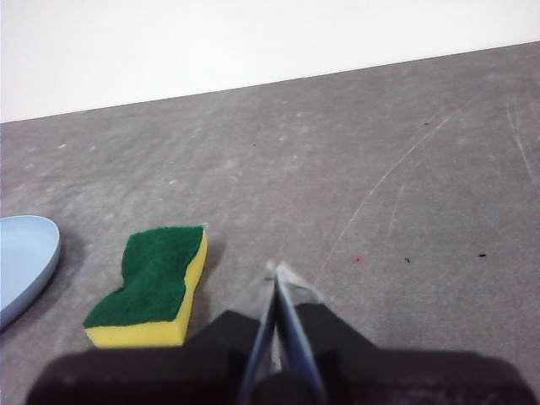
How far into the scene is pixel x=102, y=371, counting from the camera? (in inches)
2.1 inches
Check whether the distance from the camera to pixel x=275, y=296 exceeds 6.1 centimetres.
Yes
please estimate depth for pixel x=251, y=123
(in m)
0.600 metres
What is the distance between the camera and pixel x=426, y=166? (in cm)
39.9 centimetres
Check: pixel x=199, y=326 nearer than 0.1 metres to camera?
No
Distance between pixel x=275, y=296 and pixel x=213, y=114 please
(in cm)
59.7 centimetres
